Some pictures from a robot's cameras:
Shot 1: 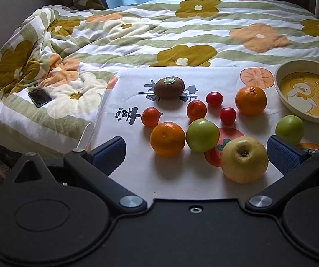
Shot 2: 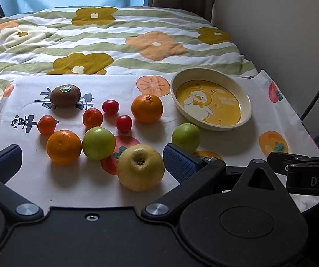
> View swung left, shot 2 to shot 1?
Yes.
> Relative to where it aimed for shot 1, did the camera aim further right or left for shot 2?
Right.
